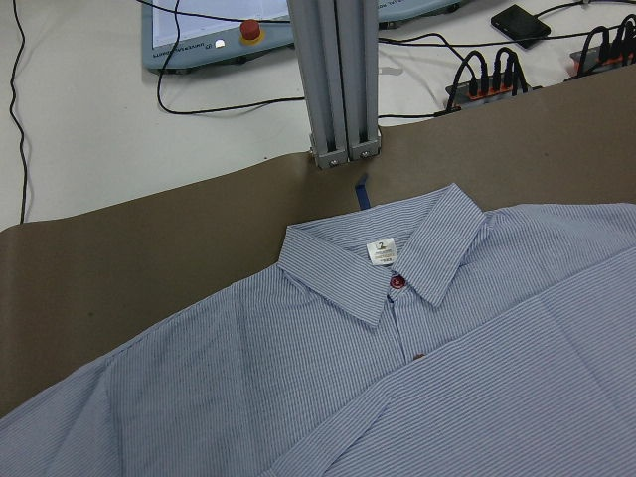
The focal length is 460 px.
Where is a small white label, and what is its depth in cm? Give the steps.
Position in the image: (383, 252)
Endpoints: (369, 256), (396, 249)
Size in the image = √((396 − 369)² + (256 − 249)²) = 28 px
Real size ≈ 2.6 cm
Distance = focal length × real size / size in the image = 460 × 2.6 / 28 = 42.7 cm
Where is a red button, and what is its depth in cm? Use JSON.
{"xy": [398, 282], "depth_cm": 40.6}
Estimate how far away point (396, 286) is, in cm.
40.5
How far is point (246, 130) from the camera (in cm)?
64.8
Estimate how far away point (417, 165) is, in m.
0.460
